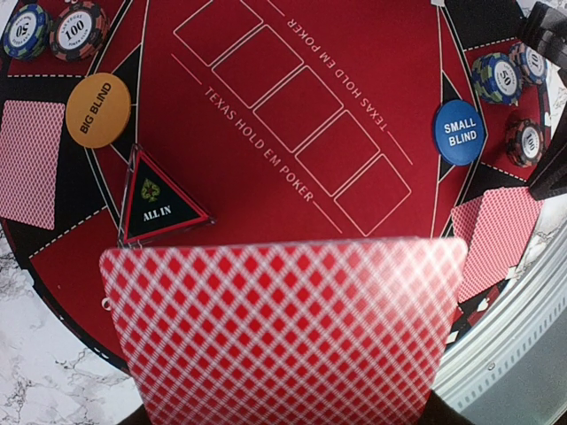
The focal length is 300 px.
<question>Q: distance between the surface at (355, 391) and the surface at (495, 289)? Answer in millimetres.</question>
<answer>Close to 253 mm.</answer>
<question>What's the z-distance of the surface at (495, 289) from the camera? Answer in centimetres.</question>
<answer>About 22.8 cm.</answer>
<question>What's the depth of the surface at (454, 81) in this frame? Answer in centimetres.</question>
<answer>18.2 cm, roughly.</answer>
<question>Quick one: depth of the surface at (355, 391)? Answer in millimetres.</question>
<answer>About 52 mm.</answer>
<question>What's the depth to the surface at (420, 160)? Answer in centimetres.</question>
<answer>19.1 cm, roughly.</answer>
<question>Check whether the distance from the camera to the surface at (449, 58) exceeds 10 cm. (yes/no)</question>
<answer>Yes</answer>
